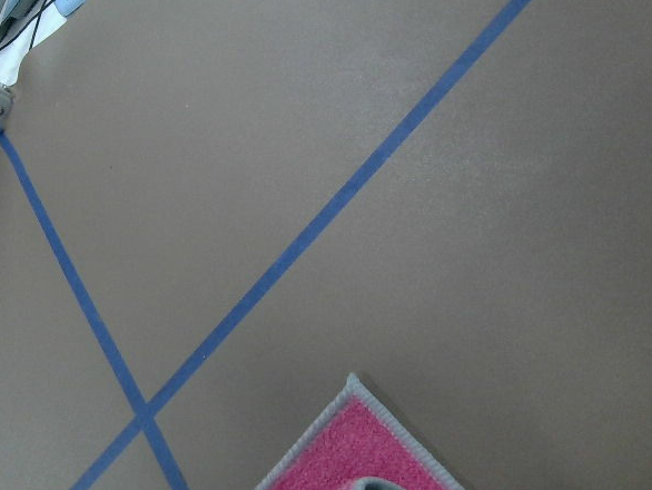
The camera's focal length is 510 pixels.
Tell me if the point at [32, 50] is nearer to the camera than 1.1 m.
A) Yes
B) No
A) Yes
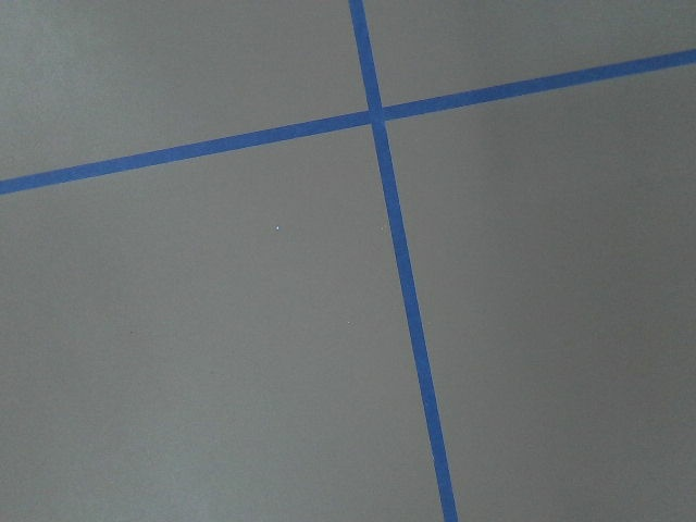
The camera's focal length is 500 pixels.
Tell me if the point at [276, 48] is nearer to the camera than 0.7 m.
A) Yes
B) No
A) Yes
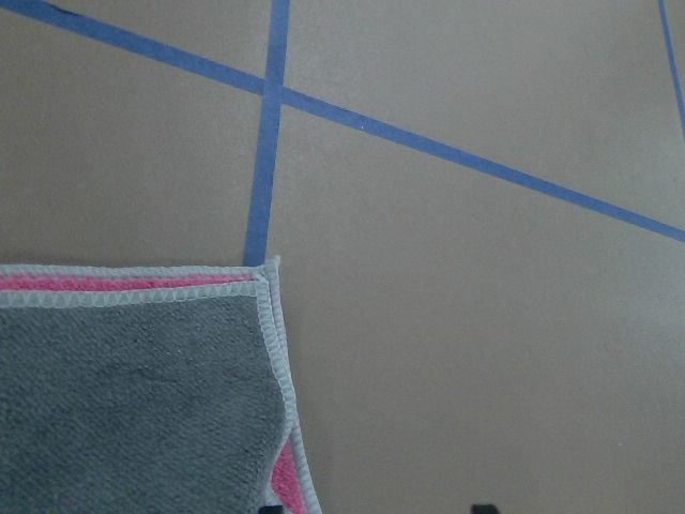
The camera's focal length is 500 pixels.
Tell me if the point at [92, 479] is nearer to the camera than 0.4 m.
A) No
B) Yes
B) Yes
